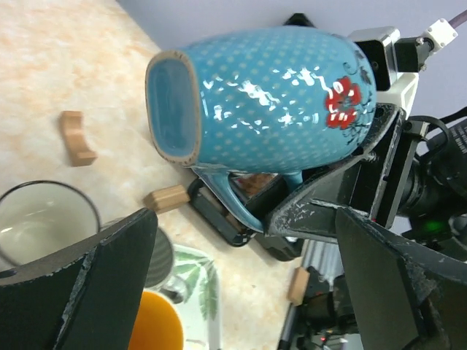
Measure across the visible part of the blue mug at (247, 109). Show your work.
True size ≈ 9.7 cm
Edge pixels: (183, 166), (331, 35)
Size in pixels = sqrt((331 - 183)^2 + (166 - 35)^2) = 198 px
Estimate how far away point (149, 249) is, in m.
0.14
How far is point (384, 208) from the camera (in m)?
0.22
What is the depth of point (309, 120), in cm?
14.3
